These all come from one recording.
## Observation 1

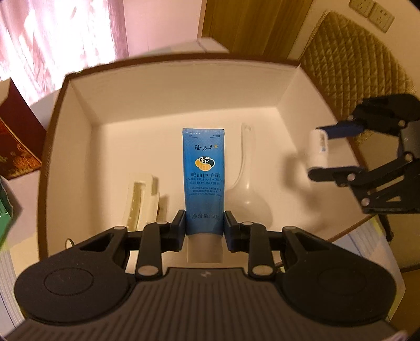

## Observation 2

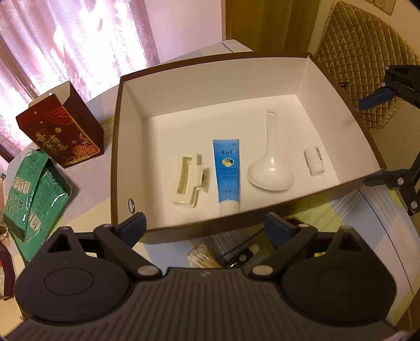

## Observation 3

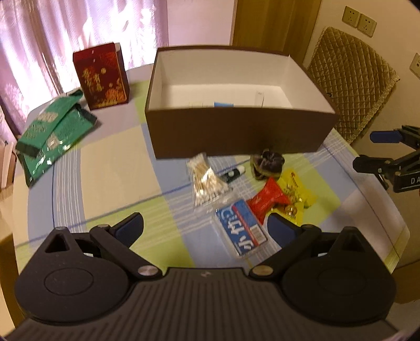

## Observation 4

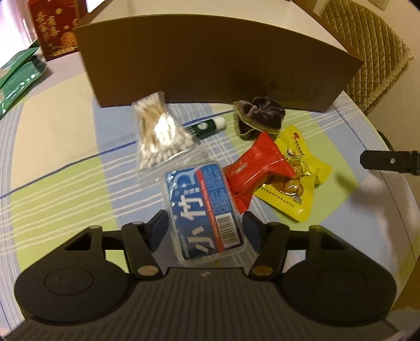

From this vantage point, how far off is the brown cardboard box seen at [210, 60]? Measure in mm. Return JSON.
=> {"value_mm": 180}
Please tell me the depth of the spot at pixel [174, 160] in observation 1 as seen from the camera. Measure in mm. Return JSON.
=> {"value_mm": 275}
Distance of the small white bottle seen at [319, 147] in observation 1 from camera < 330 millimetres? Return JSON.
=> {"value": true}
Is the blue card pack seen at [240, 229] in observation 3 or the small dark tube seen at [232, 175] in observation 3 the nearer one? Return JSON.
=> {"value": "blue card pack"}
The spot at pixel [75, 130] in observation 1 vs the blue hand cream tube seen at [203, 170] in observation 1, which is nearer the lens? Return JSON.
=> {"value": "blue hand cream tube seen at [203, 170] in observation 1"}
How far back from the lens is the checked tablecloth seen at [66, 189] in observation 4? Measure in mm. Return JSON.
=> {"value_mm": 171}
